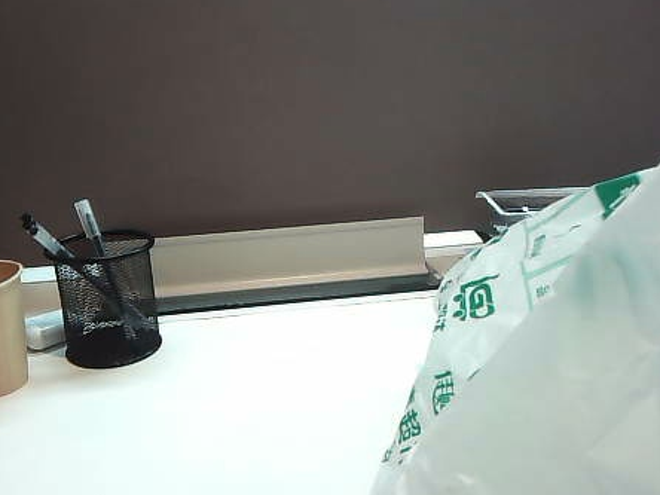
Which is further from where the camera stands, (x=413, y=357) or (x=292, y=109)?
(x=292, y=109)

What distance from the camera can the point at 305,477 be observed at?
412 mm

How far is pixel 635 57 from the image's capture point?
0.81 m

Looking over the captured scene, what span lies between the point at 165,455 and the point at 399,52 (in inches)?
19.86

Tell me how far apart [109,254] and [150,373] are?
0.12 m

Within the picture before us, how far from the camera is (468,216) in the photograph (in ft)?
2.73

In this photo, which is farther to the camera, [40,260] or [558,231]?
[40,260]

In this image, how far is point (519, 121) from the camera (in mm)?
804

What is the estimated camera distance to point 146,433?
1.510 feet

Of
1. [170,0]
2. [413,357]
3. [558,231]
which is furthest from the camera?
[170,0]

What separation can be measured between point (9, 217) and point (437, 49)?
0.50 meters

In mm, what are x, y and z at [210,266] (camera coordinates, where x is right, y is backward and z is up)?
(-134, -746, -22)

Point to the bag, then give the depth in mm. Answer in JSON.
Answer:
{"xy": [570, 418], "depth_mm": 244}

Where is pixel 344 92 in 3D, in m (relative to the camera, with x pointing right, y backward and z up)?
(0.015, -0.752, 0.170)

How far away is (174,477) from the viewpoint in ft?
1.35

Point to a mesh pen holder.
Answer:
(107, 299)

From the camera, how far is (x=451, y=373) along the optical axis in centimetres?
32.2

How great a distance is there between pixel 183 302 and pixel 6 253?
0.21m

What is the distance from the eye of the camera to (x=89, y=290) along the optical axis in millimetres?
548
